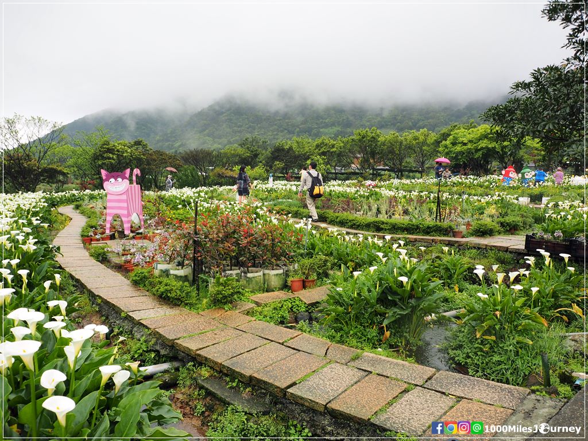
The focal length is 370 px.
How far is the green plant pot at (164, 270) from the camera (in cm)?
498.0
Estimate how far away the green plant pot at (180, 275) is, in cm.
491.0
